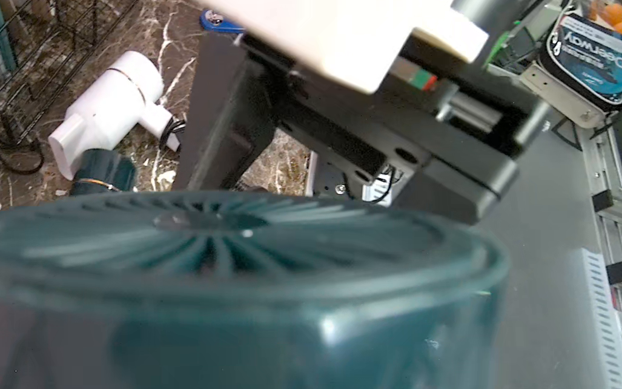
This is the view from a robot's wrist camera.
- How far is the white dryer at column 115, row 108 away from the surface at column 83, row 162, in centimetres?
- Around 7.4 cm
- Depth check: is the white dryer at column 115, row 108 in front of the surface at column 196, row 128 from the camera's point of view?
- No
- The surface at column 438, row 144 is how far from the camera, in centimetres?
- Around 12.8 cm
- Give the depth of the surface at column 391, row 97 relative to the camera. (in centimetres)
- Around 13.2 cm
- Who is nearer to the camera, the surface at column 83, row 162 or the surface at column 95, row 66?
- The surface at column 83, row 162
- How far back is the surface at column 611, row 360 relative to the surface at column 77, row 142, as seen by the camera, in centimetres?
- Around 29.7 cm
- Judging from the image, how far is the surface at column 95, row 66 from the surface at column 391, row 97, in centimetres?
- Around 51.1 cm
